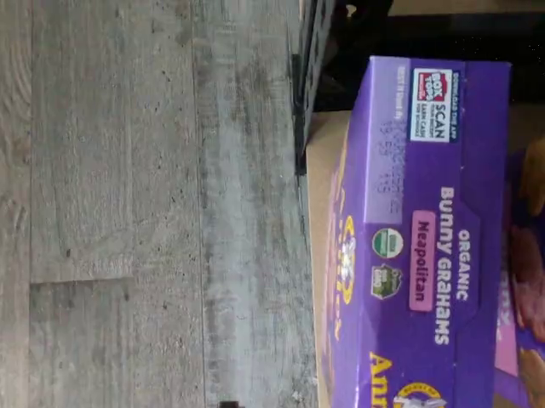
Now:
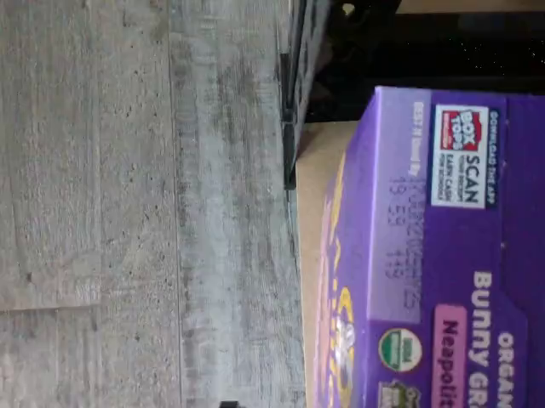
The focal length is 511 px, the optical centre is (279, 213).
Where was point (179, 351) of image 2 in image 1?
[201, 318]
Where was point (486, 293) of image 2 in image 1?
[450, 202]
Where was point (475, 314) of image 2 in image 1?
[442, 216]
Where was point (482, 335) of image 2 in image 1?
[447, 231]
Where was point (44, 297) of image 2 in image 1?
[82, 271]
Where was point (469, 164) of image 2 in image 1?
[438, 110]
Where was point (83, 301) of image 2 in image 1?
[116, 274]
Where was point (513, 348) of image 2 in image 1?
[469, 241]
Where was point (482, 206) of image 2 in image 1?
[447, 141]
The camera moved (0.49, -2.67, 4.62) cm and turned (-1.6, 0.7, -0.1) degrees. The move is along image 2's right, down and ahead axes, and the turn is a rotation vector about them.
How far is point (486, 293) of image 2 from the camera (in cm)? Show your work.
Match in image 1: (450, 202)
Lens distortion: small
Without the rotation = (450, 202) rotated by (1.6, -0.7, 0.1) degrees = (443, 188)
Parallax in y = 188 - 293 = -105 px
Pixels from centre = 188 - 213 = -25 px
Depth = (focal length * move down - pixels from centre * move ahead) / parallax = (511 * (-2.67) - (-25) * 4.62) / (-105) = (-1364.37 - (-115.5)) / (-105) = -1248.87 / (-105) = 11.9 cm
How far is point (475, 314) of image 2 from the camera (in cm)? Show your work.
Match in image 1: (442, 216)
Lens distortion: small
Without the rotation = (442, 216) rotated by (1.6, -0.7, 0.1) degrees = (435, 202)
Parallax in y = 202 - 314 = -112 px
Pixels from centre = 202 - 213 = -11 px
Depth = (focal length * move down - pixels from centre * move ahead) / parallax = (511 * (-2.67) - (-11) * 4.62) / (-112) = (-1364.37 - (-50.82)) / (-112) = -1313.55 / (-112) = 11.7 cm
